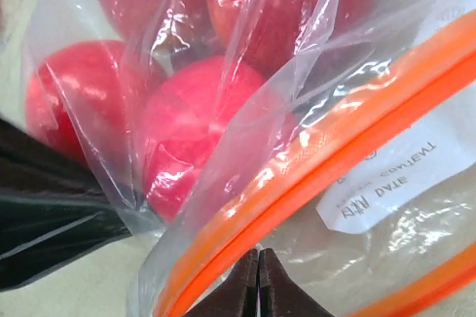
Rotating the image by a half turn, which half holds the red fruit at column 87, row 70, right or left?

right

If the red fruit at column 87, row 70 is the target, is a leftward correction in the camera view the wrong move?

no

